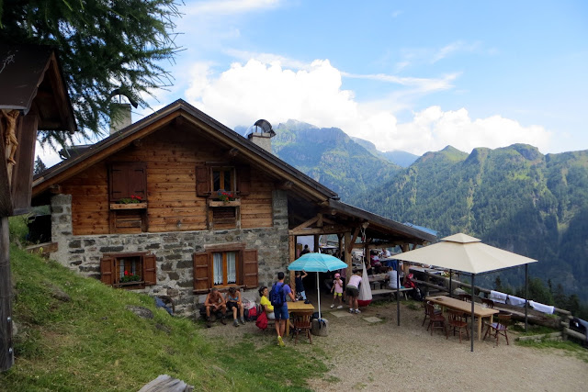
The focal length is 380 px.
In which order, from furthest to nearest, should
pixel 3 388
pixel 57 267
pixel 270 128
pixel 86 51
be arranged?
pixel 270 128
pixel 57 267
pixel 86 51
pixel 3 388

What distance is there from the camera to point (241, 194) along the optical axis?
480 inches

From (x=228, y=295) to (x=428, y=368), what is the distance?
6017 mm

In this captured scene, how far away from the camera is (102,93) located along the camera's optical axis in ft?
19.0

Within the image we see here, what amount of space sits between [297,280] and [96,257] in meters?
6.11

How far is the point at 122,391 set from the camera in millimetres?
3859

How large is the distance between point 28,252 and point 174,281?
3.99m

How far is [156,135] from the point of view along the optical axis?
1138 centimetres

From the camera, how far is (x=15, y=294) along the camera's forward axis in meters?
4.89

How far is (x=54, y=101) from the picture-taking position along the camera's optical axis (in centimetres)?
445

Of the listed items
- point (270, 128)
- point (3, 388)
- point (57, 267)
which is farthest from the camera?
point (270, 128)

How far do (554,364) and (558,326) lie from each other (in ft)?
9.02

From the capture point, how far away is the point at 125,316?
594cm

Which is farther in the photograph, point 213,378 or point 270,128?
point 270,128

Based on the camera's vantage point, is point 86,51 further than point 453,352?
No

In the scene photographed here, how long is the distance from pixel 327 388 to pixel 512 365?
14.7ft

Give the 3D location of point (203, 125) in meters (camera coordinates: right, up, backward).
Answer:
(-2.61, 2.04, -11.01)

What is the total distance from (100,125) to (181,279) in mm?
6703

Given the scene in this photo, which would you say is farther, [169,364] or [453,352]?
[453,352]

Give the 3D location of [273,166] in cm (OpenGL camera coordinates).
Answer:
(-64, 90, -1174)

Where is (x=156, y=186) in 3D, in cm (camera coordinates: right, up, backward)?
(-410, 27, -1141)

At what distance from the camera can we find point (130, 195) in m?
11.0

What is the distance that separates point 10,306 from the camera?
3.45 meters
